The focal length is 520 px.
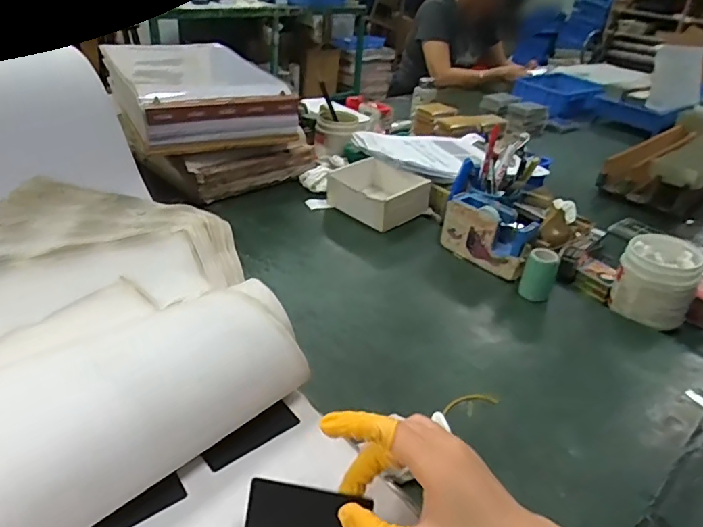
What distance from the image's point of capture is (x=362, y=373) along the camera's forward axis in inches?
21.90

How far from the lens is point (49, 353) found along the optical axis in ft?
1.288

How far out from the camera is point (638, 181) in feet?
3.246

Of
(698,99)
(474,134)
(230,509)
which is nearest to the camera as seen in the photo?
(230,509)

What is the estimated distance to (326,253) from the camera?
2.496 feet

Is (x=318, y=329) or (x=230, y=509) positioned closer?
(x=230, y=509)

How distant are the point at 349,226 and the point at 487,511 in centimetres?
56.6

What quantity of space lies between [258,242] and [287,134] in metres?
0.229

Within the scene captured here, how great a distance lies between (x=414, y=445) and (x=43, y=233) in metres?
0.498

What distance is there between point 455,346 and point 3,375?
44.2cm

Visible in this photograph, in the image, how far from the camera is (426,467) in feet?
1.049

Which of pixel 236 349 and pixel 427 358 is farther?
pixel 427 358

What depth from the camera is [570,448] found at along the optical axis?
48.9 cm

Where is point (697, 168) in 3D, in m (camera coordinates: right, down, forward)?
(0.612, -0.168, 0.919)

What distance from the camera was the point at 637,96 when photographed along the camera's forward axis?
1329 mm

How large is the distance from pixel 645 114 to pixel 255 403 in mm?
1344

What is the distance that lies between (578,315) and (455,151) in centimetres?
47.0

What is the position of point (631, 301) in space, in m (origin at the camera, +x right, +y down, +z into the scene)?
(0.367, 0.050, 0.683)

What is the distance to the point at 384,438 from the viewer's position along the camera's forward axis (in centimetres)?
32.6

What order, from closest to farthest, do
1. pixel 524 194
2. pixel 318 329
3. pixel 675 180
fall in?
pixel 318 329 → pixel 524 194 → pixel 675 180

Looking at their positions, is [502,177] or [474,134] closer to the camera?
[502,177]

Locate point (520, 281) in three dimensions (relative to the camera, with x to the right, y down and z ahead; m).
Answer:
(0.230, 0.024, 0.706)

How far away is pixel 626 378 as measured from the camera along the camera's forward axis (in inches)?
22.91
